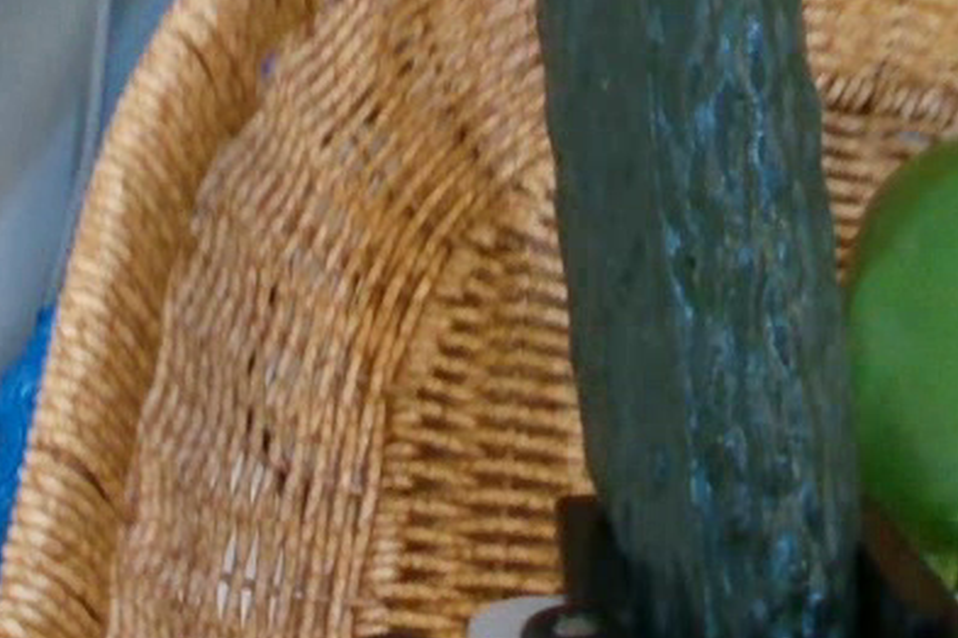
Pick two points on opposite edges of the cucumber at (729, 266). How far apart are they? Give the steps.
Physical size ≈ 2.8 cm
Edges: (569, 284), (835, 255)
Size in the image = √((835 - 569)² + (284 - 255)²) = 268 px
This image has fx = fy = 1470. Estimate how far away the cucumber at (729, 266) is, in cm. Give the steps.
Distance = focal length × physical size / size in the image = 1470 × 2.8 / 268 = 15.4 cm
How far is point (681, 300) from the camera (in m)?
0.146
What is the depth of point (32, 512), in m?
0.208
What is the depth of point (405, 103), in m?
0.286
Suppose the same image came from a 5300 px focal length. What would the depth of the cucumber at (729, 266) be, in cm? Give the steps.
Distance = focal length × physical size / size in the image = 5300 × 2.8 / 268 = 55.4 cm
